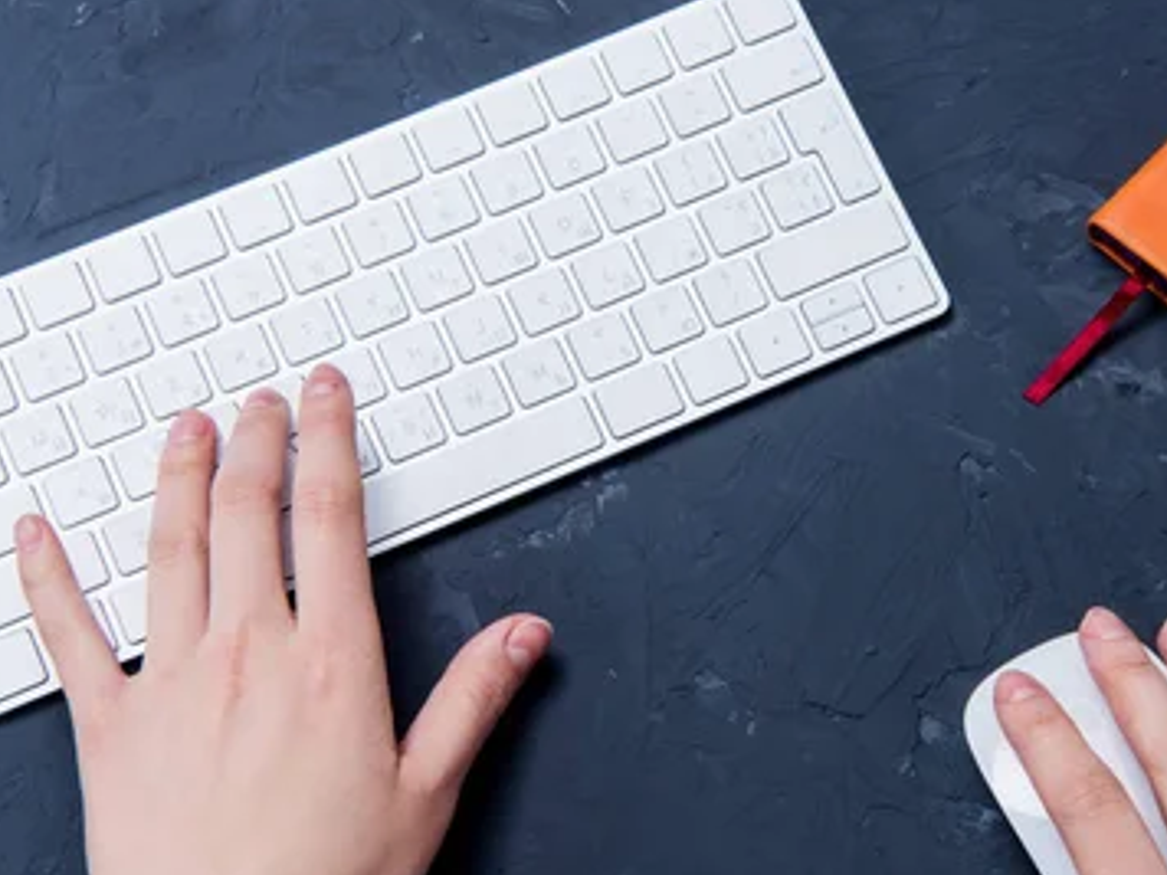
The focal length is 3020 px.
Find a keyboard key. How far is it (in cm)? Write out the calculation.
Pixel: (476, 470)
Opposite edges: (365, 519), (594, 421)
Span in pixels = sqrt((594 - 365)^2 + (519 - 421)^2) = 249 px
Physical span: about 6.8 cm
Distance = focal length * physical span / span in pixels = 3020 * 6.8 / 249 = 82.5 cm
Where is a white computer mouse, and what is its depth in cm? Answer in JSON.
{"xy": [1024, 797], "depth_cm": 80.7}
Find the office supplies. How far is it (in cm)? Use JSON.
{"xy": [421, 299], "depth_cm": 83.1}
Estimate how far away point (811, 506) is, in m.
0.84
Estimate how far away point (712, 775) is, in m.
0.82
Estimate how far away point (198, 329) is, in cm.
82.7
